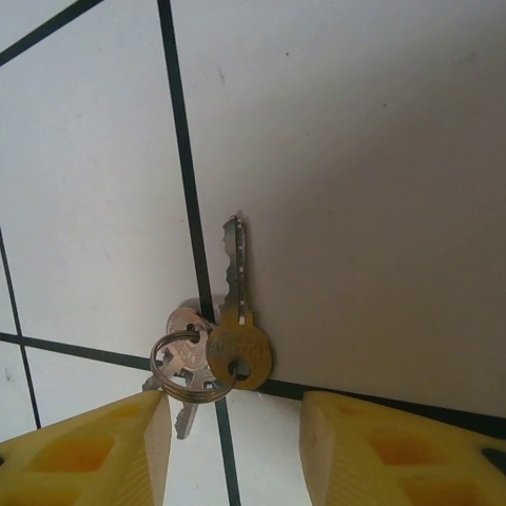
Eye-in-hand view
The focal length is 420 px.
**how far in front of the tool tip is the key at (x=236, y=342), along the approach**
0.9 centimetres

